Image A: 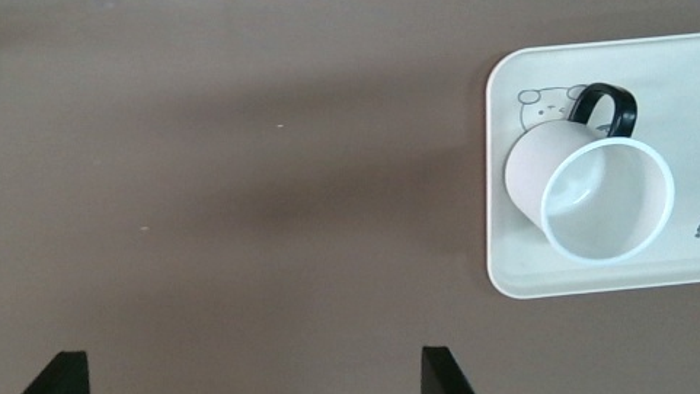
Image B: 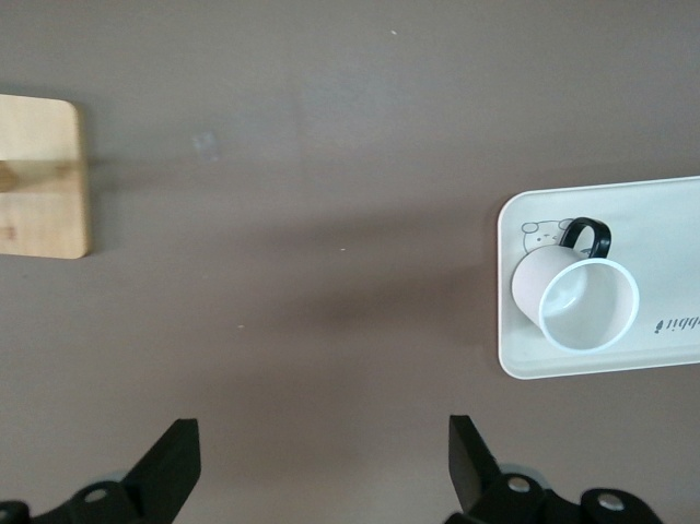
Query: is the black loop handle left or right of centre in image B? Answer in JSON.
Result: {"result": "right"}
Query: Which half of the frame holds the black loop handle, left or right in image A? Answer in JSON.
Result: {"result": "right"}
